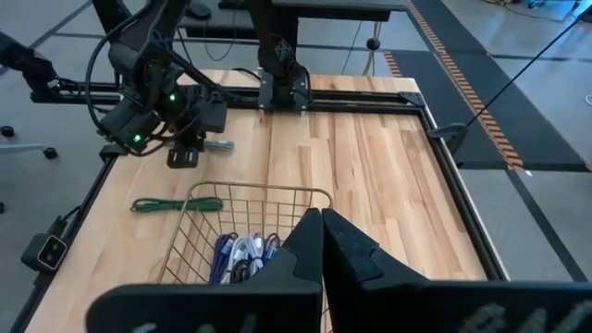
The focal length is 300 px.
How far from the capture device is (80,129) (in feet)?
6.26

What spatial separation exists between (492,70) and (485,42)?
1.984 feet

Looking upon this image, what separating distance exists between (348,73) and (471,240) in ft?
7.08

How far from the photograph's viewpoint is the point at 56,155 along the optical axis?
1.75m

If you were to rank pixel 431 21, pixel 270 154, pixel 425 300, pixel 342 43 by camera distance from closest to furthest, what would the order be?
pixel 425 300
pixel 270 154
pixel 342 43
pixel 431 21

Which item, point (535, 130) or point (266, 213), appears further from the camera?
point (535, 130)

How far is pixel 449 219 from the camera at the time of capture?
1.952 feet

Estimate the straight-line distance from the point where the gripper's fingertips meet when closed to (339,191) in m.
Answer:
0.53

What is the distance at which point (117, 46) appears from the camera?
0.41 metres

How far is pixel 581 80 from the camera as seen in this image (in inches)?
105.19

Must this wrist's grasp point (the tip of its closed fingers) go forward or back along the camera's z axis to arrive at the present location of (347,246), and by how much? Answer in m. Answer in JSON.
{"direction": "back", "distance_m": 0.033}

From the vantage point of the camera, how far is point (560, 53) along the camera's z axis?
3011 millimetres

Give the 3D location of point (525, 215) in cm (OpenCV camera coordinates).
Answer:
(129.1, 25.7, 165.0)

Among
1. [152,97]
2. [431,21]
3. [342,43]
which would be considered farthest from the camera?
[431,21]

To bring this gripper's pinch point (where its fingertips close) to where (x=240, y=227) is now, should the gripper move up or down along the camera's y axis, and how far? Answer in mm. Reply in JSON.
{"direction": "down", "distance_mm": 90}

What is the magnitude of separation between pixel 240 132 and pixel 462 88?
2.40 metres

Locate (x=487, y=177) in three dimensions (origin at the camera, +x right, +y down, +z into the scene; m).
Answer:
(1.188, 0.052, 1.827)

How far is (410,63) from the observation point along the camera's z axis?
8.931 ft

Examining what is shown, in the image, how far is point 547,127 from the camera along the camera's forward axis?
2200mm

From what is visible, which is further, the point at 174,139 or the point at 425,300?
the point at 174,139

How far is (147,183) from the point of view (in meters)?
0.62

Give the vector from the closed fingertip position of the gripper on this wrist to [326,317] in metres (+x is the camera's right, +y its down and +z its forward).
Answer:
(0.042, 0.212, 0.353)

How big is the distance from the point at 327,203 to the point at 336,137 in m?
0.20

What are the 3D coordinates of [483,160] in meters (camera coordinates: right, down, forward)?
(1.224, -0.053, 1.920)

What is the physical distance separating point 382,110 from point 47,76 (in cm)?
85.1

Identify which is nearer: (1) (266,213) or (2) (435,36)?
(1) (266,213)

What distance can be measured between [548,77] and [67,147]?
385.8 cm
